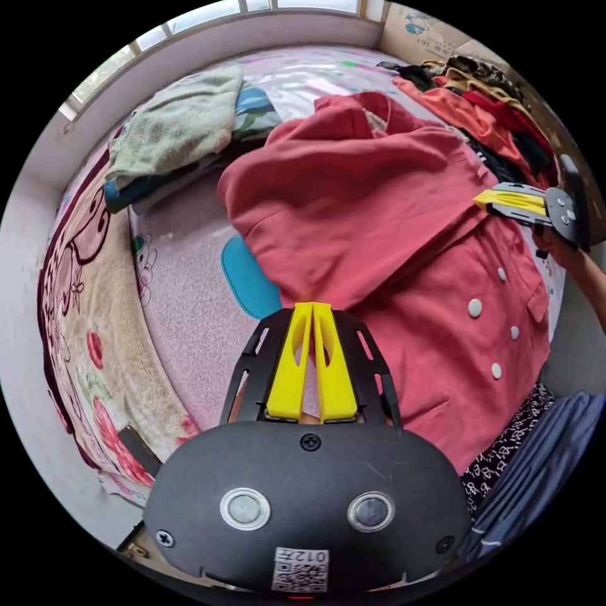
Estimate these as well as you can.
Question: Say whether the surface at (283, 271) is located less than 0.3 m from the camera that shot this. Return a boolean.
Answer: true

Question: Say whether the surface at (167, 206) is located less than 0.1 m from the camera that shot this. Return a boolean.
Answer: false

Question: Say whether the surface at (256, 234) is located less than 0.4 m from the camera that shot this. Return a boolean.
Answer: true

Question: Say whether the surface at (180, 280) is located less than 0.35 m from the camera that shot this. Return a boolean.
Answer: true

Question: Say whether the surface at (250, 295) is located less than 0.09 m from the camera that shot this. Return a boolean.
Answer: false

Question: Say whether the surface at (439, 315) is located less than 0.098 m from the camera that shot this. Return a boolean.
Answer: false

